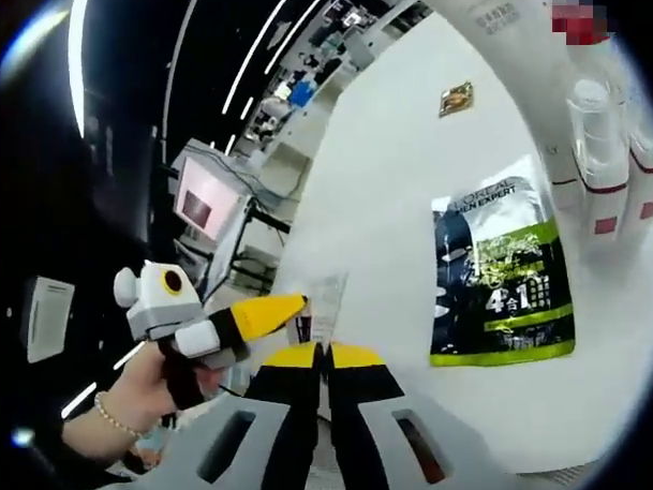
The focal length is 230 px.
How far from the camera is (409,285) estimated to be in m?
0.211

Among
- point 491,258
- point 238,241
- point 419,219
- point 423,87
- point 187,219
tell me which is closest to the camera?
point 491,258

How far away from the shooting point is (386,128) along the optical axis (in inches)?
15.54

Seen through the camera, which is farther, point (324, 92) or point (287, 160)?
point (287, 160)

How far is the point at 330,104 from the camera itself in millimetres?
2330

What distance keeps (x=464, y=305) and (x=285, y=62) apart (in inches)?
231.24

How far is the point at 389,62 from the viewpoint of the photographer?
0.573m

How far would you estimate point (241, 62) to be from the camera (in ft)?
10.966

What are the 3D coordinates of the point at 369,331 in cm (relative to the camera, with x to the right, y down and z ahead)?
(4.6, 9.3, 22.8)

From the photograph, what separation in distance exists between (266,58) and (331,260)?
18.685 feet

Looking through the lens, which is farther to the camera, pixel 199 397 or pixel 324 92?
pixel 324 92

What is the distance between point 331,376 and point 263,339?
43.5 centimetres

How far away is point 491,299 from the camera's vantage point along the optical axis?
0.131 meters

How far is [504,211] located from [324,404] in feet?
0.903

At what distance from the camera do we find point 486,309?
0.433 feet

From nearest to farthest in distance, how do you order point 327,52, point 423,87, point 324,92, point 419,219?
point 419,219, point 423,87, point 324,92, point 327,52

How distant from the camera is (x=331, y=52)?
11.874ft

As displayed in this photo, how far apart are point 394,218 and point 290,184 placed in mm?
3764

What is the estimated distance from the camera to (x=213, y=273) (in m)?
0.669

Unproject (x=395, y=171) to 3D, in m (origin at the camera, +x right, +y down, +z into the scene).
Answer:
(0.102, -0.110, 0.315)

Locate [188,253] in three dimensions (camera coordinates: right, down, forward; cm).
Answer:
(-84.9, 5.3, 121.7)

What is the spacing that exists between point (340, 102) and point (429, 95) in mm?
669

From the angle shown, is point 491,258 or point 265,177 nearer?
point 491,258
